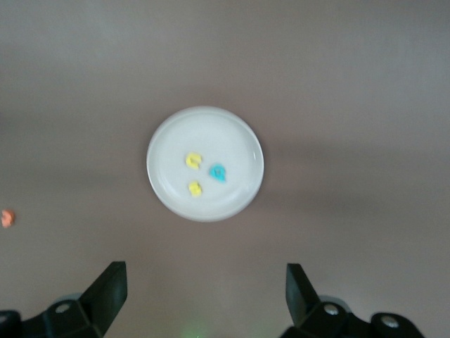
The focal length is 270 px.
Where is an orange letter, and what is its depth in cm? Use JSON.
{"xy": [8, 218], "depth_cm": 51.3}
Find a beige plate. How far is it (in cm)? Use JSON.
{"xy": [165, 137], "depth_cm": 45.9}
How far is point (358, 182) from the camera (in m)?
0.50
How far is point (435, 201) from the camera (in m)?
0.52
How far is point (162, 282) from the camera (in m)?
0.57
